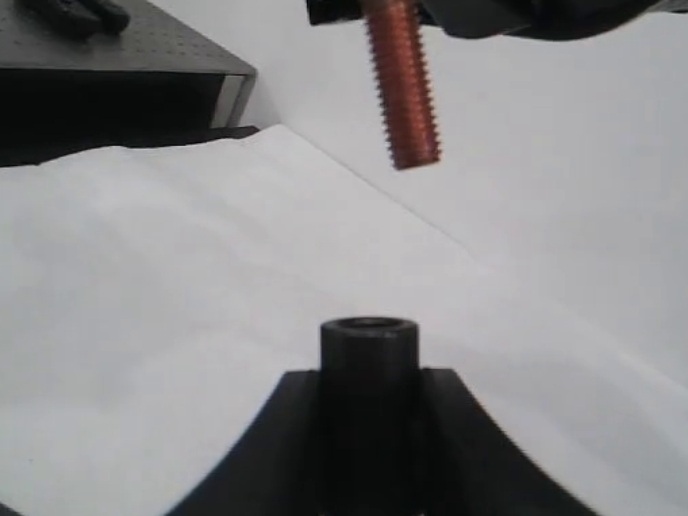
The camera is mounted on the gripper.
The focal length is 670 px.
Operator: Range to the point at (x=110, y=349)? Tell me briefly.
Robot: In camera coordinates, the point at (x=110, y=349) has a depth of 40.3cm.
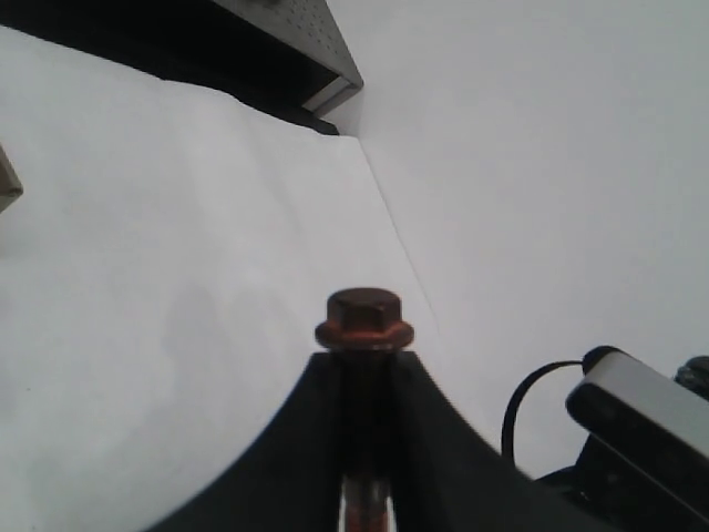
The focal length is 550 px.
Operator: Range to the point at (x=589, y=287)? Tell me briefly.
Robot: In camera coordinates, the point at (x=589, y=287) has a depth of 65.7cm.
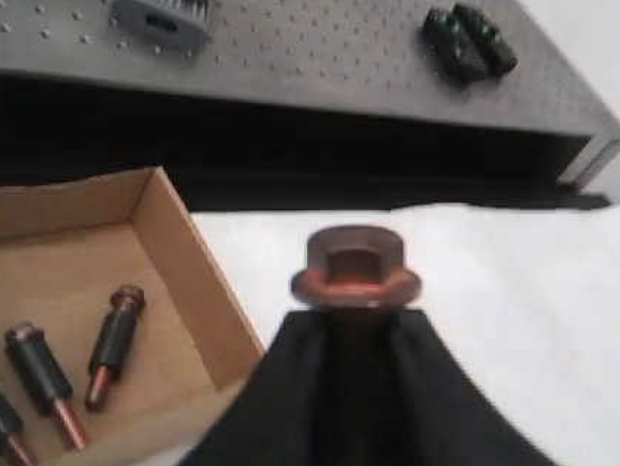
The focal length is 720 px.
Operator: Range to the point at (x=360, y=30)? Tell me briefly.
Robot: In camera coordinates, the point at (x=360, y=30) has a depth of 78.2cm.
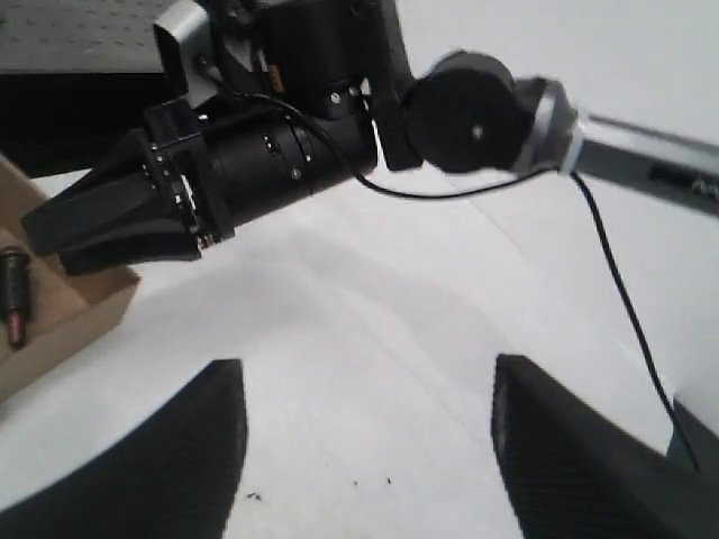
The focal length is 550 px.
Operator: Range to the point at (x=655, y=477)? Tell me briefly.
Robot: In camera coordinates, the point at (x=655, y=477) has a depth of 7.1cm.
